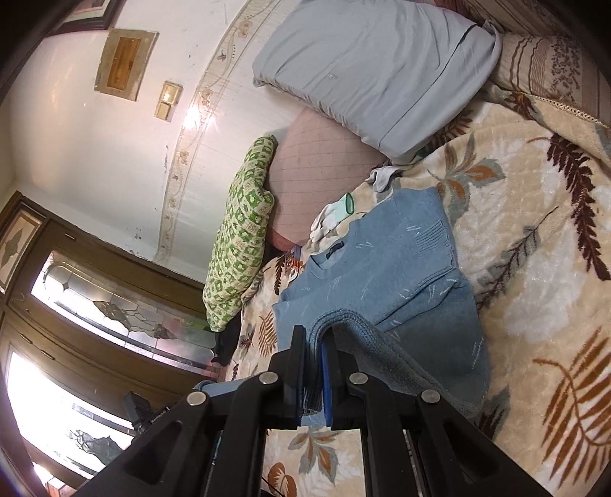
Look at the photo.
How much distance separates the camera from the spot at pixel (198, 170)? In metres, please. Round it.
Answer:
I'd say 0.89 m.
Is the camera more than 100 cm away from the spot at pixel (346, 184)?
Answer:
no
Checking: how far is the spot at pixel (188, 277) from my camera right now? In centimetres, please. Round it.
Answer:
The spot at pixel (188, 277) sits about 142 cm away.
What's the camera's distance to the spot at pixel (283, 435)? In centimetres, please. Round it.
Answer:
Roughly 41 cm from the viewpoint.
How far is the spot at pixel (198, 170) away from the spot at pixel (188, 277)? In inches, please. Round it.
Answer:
Looks like 31 in.
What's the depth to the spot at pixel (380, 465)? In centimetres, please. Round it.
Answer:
The spot at pixel (380, 465) sits about 4 cm away.
